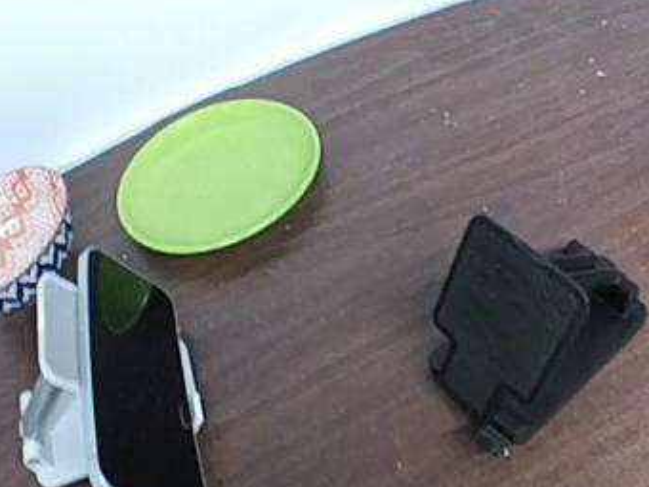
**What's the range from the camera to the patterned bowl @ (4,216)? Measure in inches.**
Roughly 18.1 inches.

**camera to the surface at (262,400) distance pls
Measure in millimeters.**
Roughly 351 millimeters.

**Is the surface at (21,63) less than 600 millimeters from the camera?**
Yes.

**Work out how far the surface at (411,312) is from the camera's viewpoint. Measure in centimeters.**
Roughly 36.8 centimeters.

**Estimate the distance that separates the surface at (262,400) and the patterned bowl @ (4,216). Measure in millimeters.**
Roughly 264 millimeters.

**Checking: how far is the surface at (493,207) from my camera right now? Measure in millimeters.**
Roughly 407 millimeters.

